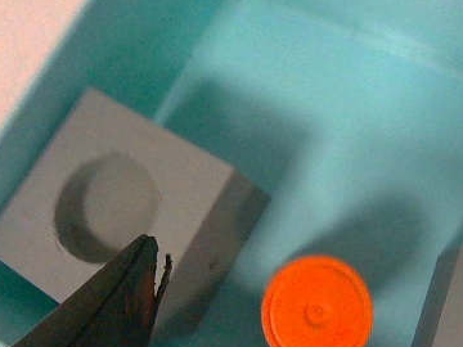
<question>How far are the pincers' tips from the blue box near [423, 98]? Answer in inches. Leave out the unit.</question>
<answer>9.1</answer>
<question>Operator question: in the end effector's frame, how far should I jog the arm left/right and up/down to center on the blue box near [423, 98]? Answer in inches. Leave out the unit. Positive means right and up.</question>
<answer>[2.6, -3.0]</answer>
